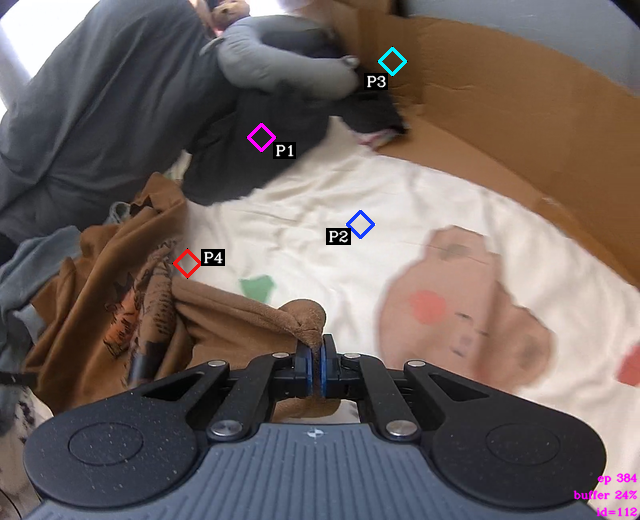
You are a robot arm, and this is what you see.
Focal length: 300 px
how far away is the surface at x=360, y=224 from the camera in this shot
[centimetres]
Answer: about 35.2 cm
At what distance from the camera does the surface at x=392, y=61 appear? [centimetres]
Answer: about 45.0 cm
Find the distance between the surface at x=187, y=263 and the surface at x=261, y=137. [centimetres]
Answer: about 20.9 cm
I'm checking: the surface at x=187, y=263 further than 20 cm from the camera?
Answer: yes
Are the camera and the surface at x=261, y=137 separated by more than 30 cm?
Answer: yes
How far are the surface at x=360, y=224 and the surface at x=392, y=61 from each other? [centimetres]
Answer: about 37.2 cm
